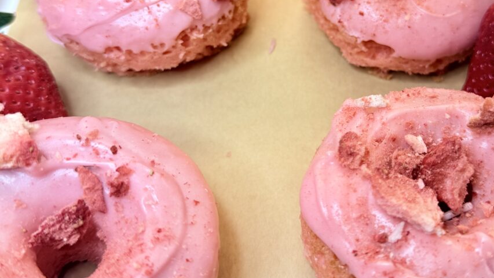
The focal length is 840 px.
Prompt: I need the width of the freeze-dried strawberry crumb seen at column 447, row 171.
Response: 16 mm

